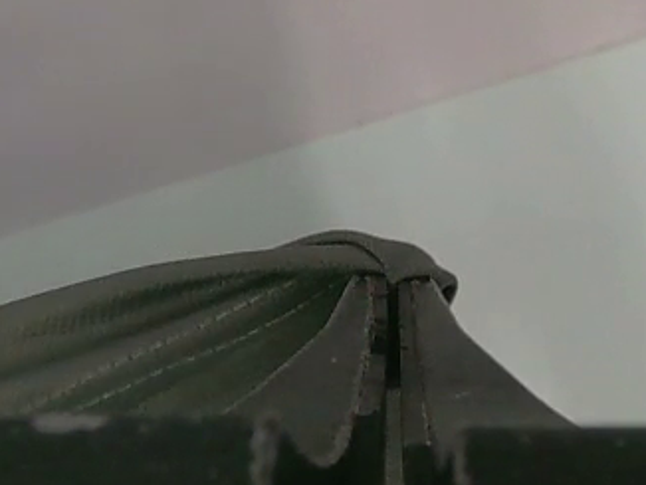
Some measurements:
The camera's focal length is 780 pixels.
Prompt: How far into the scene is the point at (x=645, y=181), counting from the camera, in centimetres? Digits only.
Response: 50.6

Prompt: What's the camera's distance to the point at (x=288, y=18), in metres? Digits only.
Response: 0.430

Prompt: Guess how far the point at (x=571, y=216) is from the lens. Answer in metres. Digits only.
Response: 0.510

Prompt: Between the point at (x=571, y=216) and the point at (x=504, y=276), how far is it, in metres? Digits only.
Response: 0.062

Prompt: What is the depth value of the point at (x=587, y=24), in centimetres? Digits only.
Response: 50.2

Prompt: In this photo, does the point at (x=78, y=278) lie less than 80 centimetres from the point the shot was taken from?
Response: Yes

